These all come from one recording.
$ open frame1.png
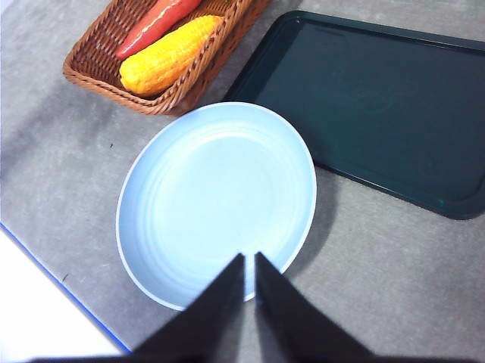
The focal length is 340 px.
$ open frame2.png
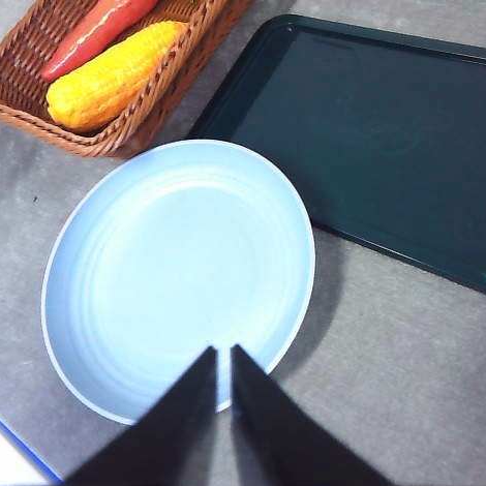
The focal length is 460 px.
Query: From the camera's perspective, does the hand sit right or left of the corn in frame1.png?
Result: Right
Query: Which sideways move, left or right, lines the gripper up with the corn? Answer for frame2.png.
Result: Left
